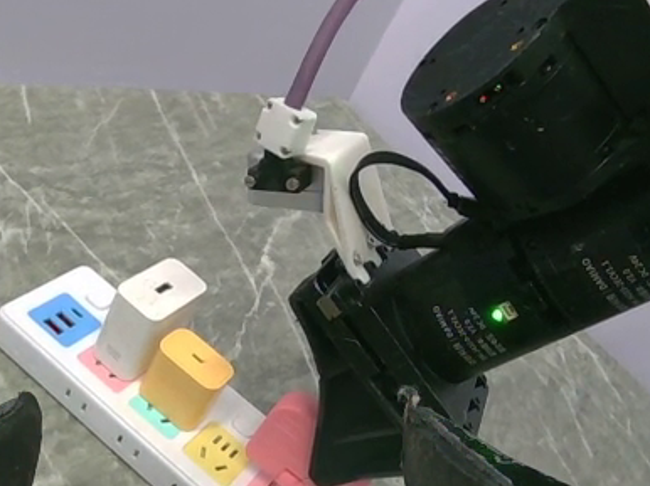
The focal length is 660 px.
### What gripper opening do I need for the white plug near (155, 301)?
37 mm

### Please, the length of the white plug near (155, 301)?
75 mm

